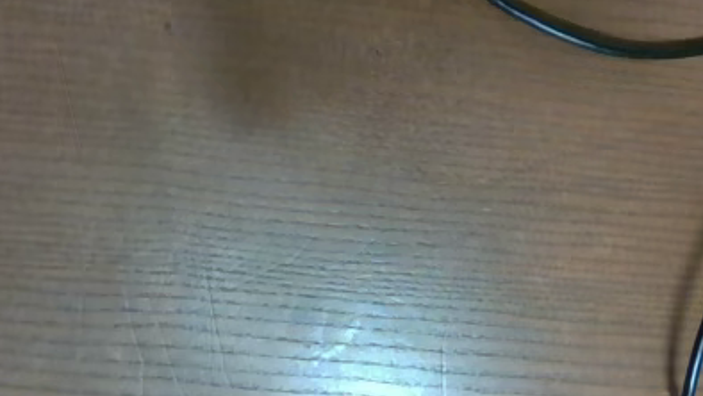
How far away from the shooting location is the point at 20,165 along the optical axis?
0.205 metres

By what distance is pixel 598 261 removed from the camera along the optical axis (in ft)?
0.707

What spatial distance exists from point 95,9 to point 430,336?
160 mm

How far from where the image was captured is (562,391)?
0.742ft

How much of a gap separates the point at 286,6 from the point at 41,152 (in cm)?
9.5

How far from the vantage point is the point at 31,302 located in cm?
21.4

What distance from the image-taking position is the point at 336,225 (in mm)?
211

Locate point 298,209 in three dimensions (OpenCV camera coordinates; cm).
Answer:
(-1.8, 0.4, 20.9)

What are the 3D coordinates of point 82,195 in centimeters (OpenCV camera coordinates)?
(-9.1, 0.0, 20.7)

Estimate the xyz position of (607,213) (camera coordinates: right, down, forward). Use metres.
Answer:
(0.097, 0.006, 0.212)

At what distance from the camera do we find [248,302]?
0.216 meters

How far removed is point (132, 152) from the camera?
0.671ft

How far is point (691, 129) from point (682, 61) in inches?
0.99

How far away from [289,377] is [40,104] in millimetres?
128

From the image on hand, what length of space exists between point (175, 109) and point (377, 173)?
0.233 ft

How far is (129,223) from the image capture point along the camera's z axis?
0.209 meters

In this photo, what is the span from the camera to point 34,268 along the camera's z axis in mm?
212

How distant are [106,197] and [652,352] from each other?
0.713ft
